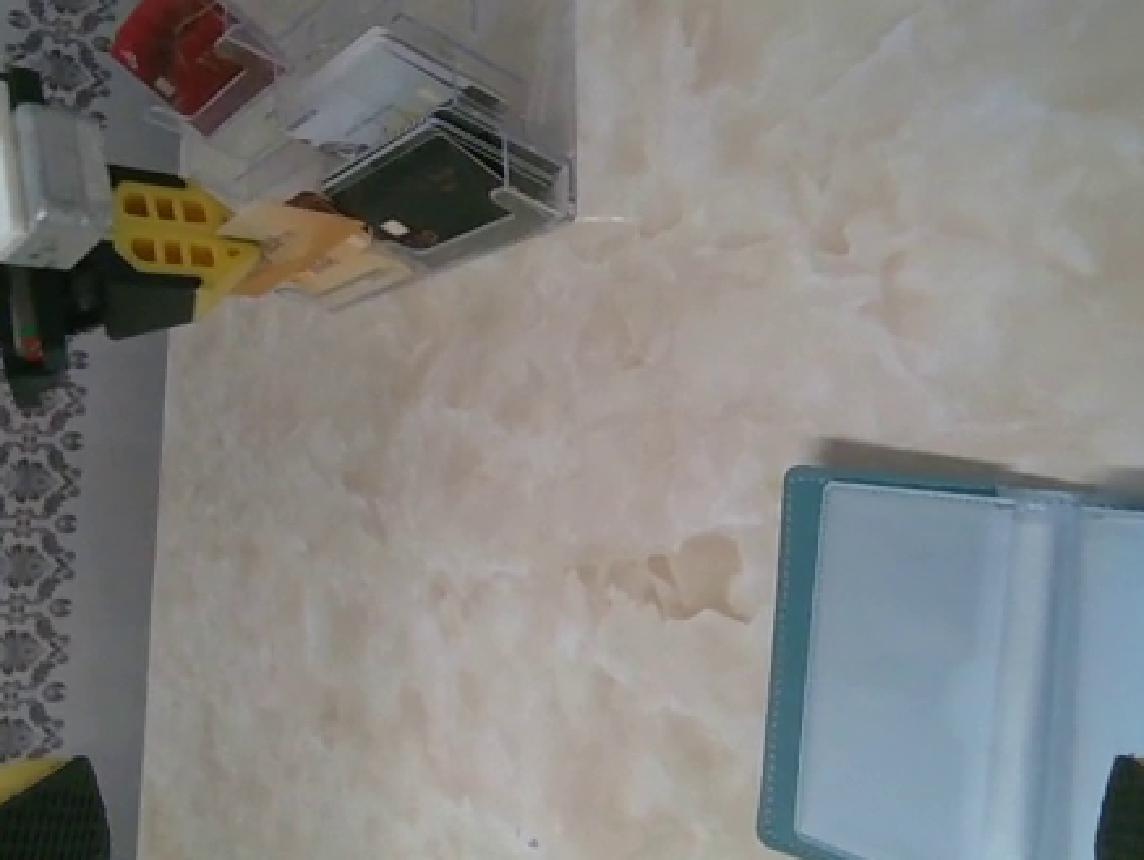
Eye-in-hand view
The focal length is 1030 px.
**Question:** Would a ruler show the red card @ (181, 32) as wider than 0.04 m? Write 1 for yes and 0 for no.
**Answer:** 1

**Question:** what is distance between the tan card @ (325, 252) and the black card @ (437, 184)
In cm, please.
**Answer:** 9.3

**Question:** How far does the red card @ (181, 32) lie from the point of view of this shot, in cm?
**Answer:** 40.8

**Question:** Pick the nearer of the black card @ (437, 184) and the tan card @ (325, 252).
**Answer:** black card

